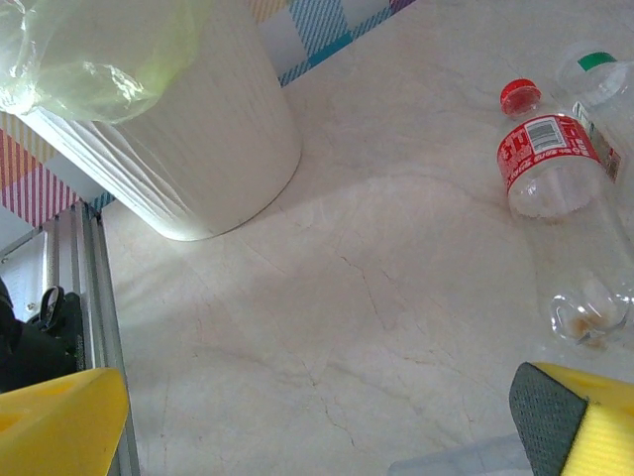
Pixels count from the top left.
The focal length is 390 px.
Along the approach direction, how far must the gripper still advance to reach the red-labelled bottle at pixel (550,165), in mm? Reply in plain English.
Measured along the approach axis, the fingertips are short of the red-labelled bottle at pixel (550,165) by 187 millimetres.

side-to-side offset of the red-labelled bottle at pixel (550,165) from fingertips
I need it in mm. Reply in plain English.
The horizontal offset in the image from the tool tip to the red-labelled bottle at pixel (550,165) is 157 millimetres right.

